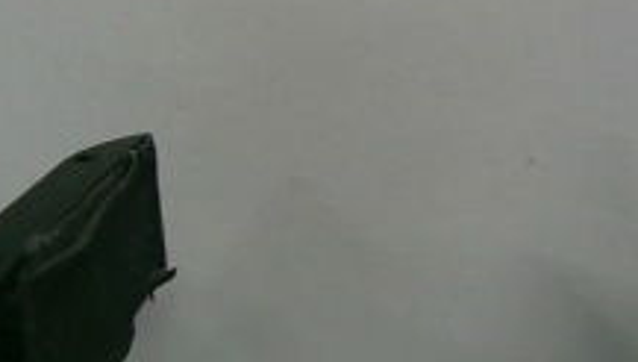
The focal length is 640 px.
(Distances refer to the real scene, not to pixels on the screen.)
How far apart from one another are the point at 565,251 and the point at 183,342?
7.3 cm

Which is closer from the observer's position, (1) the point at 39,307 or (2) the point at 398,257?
(1) the point at 39,307

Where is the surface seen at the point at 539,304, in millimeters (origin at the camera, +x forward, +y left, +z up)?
(117, -41, -23)

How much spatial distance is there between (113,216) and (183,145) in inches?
2.12

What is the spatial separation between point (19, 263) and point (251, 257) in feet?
0.193

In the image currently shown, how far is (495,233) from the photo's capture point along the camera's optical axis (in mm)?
124

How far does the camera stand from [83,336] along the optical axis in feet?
0.248

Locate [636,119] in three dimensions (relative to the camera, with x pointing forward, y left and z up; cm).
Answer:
(13.5, -7.1, 1.4)

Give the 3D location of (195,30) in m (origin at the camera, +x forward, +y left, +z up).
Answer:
(0.147, 0.028, 0.034)

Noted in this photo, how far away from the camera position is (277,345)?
4.53 inches

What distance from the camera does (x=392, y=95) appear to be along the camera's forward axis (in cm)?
13.8

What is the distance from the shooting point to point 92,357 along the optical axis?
0.255 feet

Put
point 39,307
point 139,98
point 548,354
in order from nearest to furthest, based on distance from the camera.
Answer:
1. point 39,307
2. point 548,354
3. point 139,98

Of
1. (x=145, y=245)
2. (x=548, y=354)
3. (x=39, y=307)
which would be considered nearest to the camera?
(x=39, y=307)

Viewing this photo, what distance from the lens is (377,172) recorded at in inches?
5.11

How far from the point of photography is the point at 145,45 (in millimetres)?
145

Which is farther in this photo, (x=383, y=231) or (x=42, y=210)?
(x=383, y=231)

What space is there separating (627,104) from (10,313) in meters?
0.126

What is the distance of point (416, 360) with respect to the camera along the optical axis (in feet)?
0.372

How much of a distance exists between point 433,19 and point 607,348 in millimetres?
81

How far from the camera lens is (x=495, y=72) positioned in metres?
0.141

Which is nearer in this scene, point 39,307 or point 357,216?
point 39,307

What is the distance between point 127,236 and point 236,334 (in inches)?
1.49
